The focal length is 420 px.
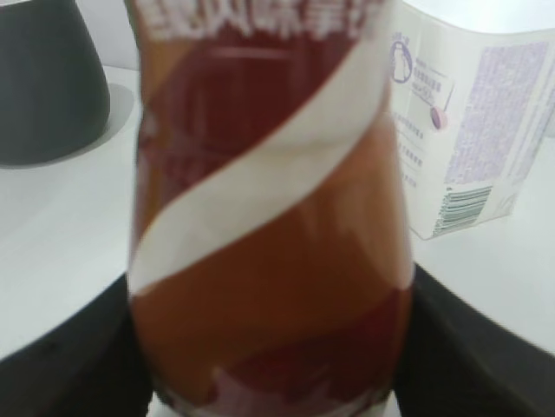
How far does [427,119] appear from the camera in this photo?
0.491 feet

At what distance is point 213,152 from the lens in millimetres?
65

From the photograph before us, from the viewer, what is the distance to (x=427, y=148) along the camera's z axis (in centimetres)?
15.4

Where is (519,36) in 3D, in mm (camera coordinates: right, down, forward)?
(71, -47, 128)

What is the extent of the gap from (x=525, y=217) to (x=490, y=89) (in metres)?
0.076

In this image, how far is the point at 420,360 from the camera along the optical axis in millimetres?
87

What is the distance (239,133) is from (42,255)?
146mm

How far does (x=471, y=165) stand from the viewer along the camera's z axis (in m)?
0.155

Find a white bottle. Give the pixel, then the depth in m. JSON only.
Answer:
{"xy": [468, 122], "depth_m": 0.143}

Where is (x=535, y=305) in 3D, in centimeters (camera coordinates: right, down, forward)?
(8.7, 3.8, 14.7)

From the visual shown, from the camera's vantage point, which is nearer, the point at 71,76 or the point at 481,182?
the point at 481,182

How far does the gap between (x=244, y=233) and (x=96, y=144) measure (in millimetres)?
220

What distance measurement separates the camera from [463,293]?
0.151 m

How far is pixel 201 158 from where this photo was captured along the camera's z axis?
2.59 inches

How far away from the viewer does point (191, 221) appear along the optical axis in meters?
0.067

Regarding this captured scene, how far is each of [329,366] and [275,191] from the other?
0.032 meters

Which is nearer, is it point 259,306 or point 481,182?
point 259,306

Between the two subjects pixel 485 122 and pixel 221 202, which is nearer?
pixel 221 202
